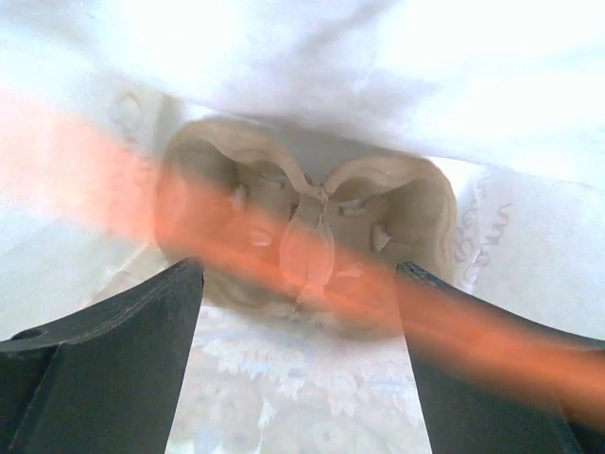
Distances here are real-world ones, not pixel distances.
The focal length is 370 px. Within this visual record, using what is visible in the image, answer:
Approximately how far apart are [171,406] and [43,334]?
0.06 metres

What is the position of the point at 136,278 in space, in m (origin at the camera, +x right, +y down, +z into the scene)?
(-0.125, 0.039, 0.275)

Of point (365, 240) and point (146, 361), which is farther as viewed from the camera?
point (365, 240)

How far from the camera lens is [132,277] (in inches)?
10.82

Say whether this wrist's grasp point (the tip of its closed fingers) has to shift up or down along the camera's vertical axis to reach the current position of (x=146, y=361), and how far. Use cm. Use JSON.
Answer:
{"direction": "down", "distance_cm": 1.8}

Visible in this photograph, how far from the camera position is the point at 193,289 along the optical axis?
0.459 ft

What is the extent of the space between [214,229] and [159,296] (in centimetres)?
15.2

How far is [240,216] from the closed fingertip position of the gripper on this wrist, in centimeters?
11.6

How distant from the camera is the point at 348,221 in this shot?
0.26 metres

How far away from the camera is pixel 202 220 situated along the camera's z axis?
0.26 meters

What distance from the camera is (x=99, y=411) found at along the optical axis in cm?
7.6

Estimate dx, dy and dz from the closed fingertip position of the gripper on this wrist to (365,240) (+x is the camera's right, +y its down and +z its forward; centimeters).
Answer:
(4.7, -0.8, 11.9)

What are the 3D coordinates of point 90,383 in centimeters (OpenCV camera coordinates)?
(-4.2, 3.1, 7.3)

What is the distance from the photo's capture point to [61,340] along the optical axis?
69 mm

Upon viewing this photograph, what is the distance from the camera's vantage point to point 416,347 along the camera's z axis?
0.405 ft

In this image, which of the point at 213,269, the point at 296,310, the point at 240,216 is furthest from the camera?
the point at 240,216

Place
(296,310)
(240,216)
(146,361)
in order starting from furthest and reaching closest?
(240,216)
(296,310)
(146,361)

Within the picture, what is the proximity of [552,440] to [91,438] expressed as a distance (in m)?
0.09

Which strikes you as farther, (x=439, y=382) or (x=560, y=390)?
(x=439, y=382)

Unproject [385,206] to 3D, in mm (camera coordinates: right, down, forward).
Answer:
(57, -14, 260)

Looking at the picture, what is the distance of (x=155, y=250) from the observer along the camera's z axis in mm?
267

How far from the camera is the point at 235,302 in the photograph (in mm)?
209

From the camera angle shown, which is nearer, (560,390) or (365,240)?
(560,390)

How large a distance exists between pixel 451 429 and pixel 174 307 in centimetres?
8.8

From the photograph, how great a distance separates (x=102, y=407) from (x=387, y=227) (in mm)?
216

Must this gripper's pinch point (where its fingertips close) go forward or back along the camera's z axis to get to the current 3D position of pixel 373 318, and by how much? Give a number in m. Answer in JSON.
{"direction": "forward", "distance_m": 0.066}

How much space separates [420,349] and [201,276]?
9.0 centimetres
